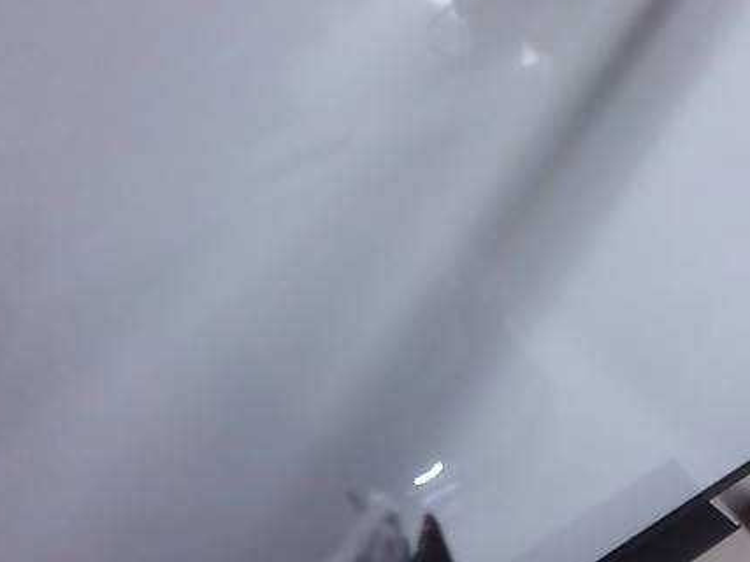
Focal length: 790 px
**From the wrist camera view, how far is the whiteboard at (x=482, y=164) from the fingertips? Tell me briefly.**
The gap from the gripper tips to the whiteboard at (x=482, y=164) is around 256 millimeters.

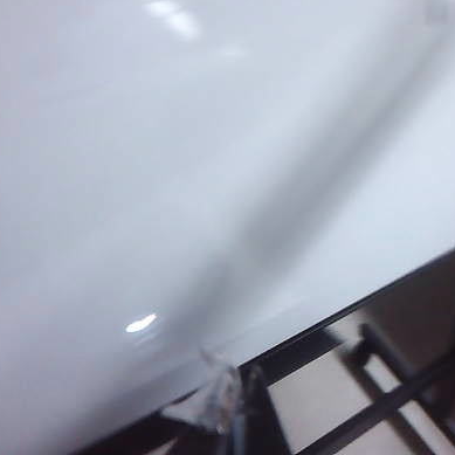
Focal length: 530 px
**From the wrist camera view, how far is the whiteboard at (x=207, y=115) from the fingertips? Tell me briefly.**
The gap from the gripper tips to the whiteboard at (x=207, y=115) is around 294 millimeters.

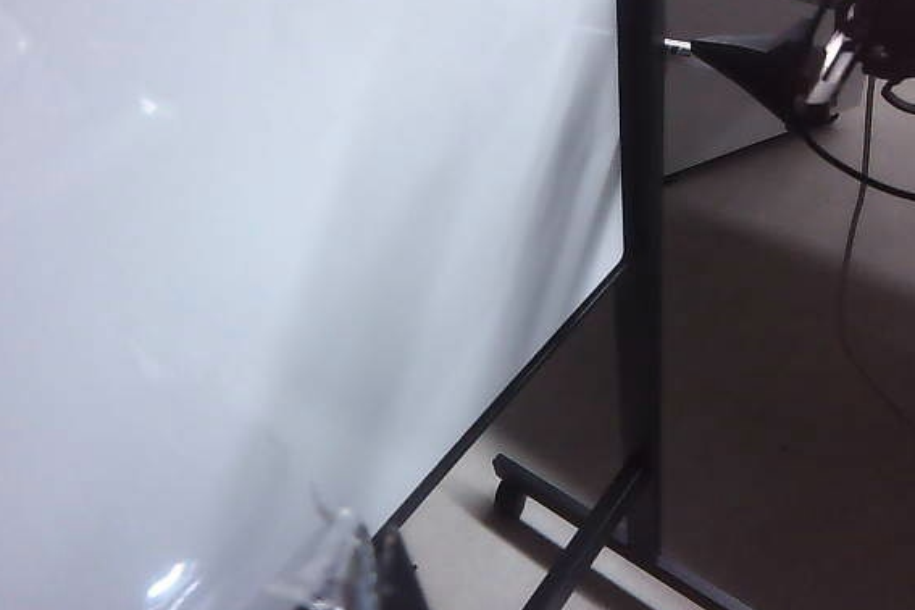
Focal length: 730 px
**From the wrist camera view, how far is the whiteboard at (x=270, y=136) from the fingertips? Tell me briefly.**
The gap from the gripper tips to the whiteboard at (x=270, y=136) is around 247 millimeters.

